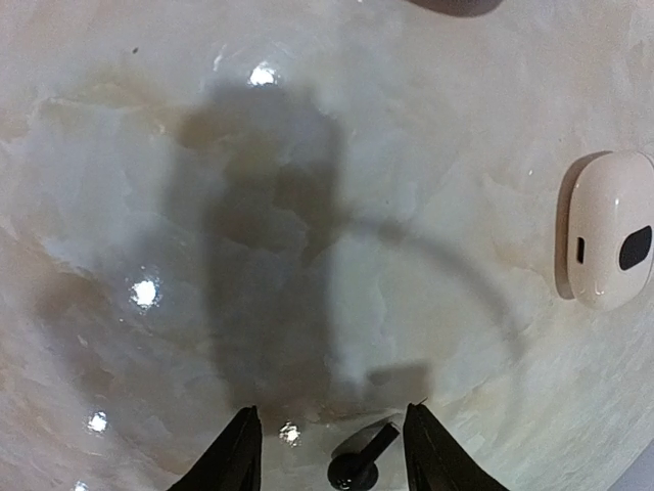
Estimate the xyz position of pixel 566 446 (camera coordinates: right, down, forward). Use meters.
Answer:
(0.148, 0.125, 0.156)

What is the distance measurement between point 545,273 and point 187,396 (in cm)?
12.2

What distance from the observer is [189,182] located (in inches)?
2.91

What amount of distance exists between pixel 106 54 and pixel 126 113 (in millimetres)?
16

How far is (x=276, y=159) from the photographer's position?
0.250 ft

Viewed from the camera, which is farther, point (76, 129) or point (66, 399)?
point (66, 399)

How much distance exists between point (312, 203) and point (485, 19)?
0.069m

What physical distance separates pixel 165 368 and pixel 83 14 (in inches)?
3.76

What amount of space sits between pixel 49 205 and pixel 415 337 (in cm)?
10.7

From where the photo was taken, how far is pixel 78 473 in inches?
3.74

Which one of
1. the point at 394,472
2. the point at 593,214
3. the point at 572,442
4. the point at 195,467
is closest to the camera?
the point at 195,467

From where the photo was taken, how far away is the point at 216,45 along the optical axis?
0.215ft

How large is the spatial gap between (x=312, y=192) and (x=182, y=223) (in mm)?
31

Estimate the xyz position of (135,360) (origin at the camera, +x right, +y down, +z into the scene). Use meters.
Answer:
(-0.055, 0.033, 0.085)

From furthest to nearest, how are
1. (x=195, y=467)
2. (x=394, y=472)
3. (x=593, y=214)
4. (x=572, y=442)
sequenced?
(x=572, y=442) → (x=394, y=472) → (x=593, y=214) → (x=195, y=467)

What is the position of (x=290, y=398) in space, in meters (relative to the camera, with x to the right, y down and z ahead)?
(-0.011, 0.046, 0.098)

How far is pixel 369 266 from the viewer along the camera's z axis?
89 millimetres

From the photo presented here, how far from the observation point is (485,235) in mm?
93

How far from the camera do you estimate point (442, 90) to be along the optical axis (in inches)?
3.07

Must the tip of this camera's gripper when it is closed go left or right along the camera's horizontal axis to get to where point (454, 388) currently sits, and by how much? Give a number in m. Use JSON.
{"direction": "right", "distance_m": 0.043}

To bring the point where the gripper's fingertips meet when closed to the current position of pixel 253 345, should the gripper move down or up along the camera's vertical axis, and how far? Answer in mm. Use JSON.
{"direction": "up", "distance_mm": 25}

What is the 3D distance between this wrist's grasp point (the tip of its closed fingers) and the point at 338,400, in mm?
9

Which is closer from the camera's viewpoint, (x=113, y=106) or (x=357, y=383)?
(x=113, y=106)

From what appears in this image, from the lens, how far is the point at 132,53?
0.062 metres

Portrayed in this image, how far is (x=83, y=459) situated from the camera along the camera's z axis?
0.093 metres

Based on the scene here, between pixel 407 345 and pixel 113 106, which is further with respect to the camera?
pixel 407 345

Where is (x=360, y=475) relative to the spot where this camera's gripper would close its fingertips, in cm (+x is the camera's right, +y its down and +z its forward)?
(1.0, 2.8, 1.0)
